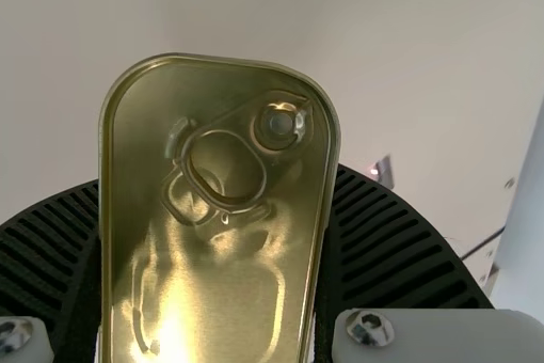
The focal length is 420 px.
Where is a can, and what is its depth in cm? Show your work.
Location: (220, 147)
Opposite edges: (100, 229), (319, 251)
Size in the image = sqrt((319 - 100)^2 + (251 - 229)^2) = 220 px
Physical size ≈ 5.3 cm
Distance from the camera = focal length * physical size / size in the image = 420 * 5.3 / 220 = 10.1 cm
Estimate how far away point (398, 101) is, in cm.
33.3
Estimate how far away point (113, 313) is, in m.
0.103
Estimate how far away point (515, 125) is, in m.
0.464
